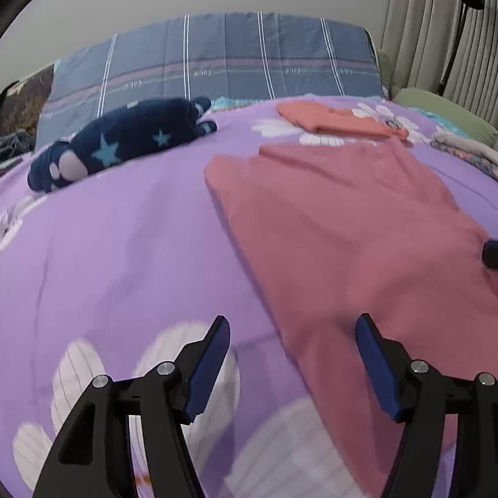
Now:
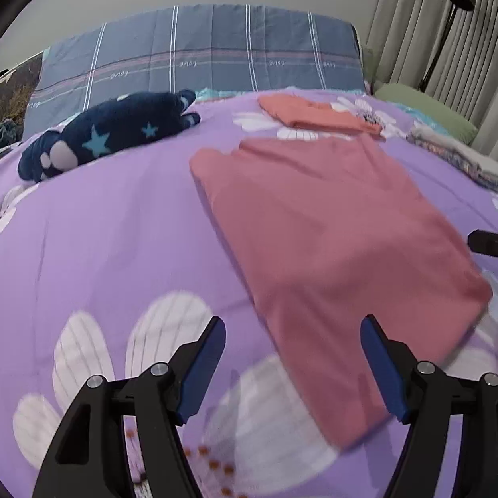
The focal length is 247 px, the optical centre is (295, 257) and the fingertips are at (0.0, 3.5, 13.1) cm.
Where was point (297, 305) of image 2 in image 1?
[329, 337]
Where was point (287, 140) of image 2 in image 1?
[311, 145]
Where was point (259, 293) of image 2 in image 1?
[288, 327]
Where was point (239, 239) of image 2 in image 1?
[262, 260]
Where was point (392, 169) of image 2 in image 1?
[425, 176]
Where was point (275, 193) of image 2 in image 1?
[301, 204]
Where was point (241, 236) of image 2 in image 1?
[264, 256]
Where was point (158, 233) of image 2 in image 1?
[169, 251]
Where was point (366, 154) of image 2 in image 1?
[396, 160]
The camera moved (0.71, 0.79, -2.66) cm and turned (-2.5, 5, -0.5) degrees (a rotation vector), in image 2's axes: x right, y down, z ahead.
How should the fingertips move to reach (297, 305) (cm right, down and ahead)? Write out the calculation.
Same point in image 1: (329, 337)
Lens distortion: too large to triangulate
Depth ~ 15.2 cm
Right of the camera = (x - centre x) * depth / focal length = (297 - 295) * 15.2 / 247 = 0.1 cm
Down from the camera = (y - centre y) * depth / focal length = (305 - 257) * 15.2 / 247 = 3.0 cm
Offset = (right, down, depth) - fingertips = (0.1, 3.0, 15.2) - (0.0, 3.5, 13.1) = (0.1, -0.5, 2.1) cm
Between the fingers? no
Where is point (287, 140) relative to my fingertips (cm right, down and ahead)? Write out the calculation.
Same point in image 1: (311, 145)
Lens distortion: small
With the camera's turn undone = (311, 145) rotated by (2.5, -5, 0.5) degrees = (291, 132)
Shift in y = 132 - 140 = -8 px, too small to triangulate
Depth ~ 28.7 cm
Right of the camera ~ -1.0 cm
Down from the camera ~ -14.8 cm
Offset = (right, down, depth) - fingertips = (-1.0, -14.8, 28.7) - (0.0, 3.5, 13.1) = (-1.0, -18.3, 15.6) cm
Between the fingers? no
